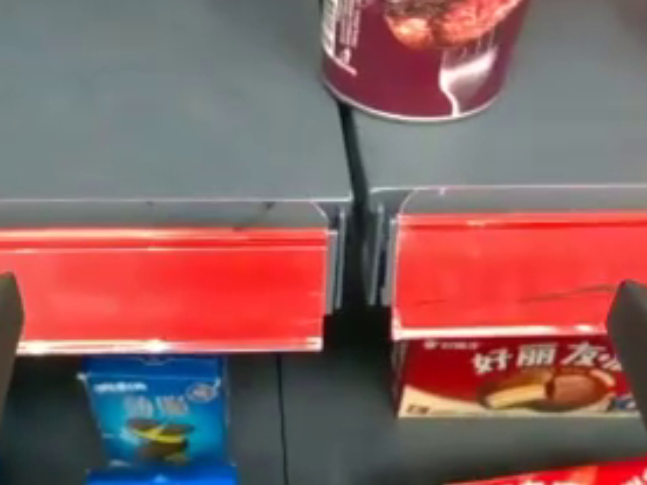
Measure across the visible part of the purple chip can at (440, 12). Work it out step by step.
True size ≈ 6.3 cm
Edge pixels: (322, 12), (523, 12)
Size in the image = 523 − 322 = 201 px
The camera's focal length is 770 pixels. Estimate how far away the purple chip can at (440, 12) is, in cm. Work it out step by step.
Distance from the camera = focal length × true size ÷ size in the image = 770 × 6.3 ÷ 201 = 24.1 cm
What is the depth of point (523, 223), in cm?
23.6
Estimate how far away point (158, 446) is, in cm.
59.5
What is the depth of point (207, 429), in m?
0.581
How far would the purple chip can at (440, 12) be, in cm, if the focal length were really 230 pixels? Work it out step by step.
Distance from the camera = focal length × true size ÷ size in the image = 230 × 6.3 ÷ 201 = 7.2 cm
